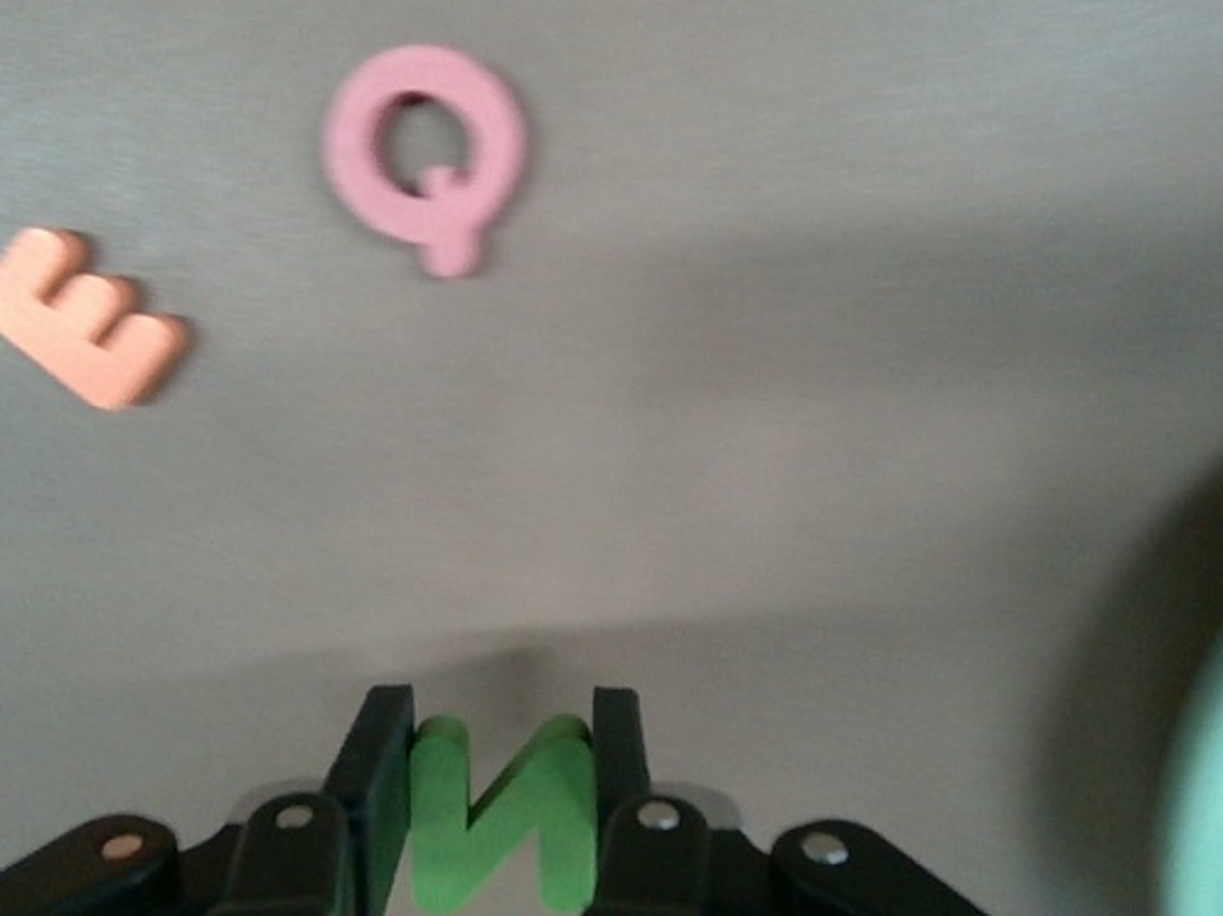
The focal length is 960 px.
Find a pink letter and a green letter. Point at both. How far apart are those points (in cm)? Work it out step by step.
Pink letter: at (456, 208), depth ≈ 16.4 cm
Green letter: at (542, 794), depth ≈ 14.7 cm
Offset across the image ≈ 9.5 cm
Depth offset = 16.4 - 14.7 = 1.7 cm
Straight-line distance = √(offset across the image² + depth offset²) = √(9.5² + 1.7²) = 9.7 cm
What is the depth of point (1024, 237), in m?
0.172
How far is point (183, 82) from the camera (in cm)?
16.9
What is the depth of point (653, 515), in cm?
18.1
